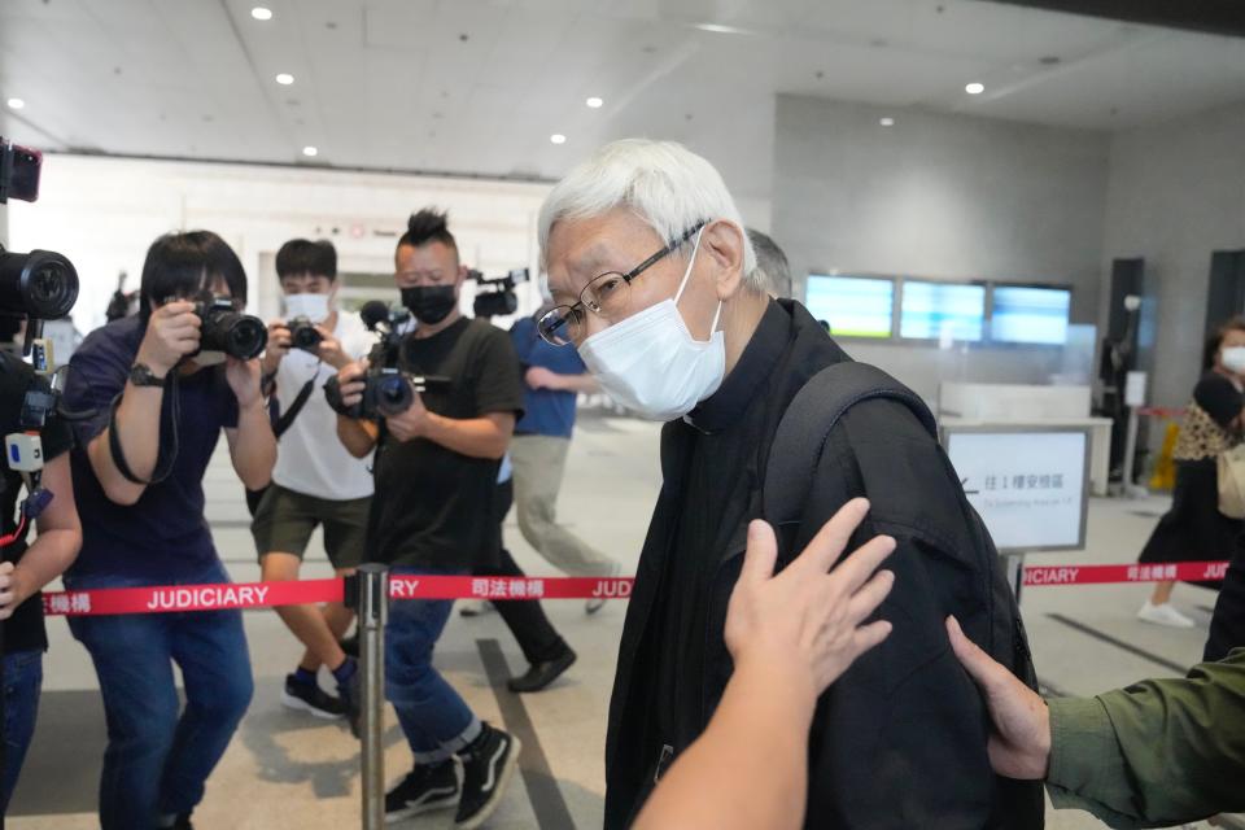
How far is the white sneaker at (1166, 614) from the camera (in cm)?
465.2
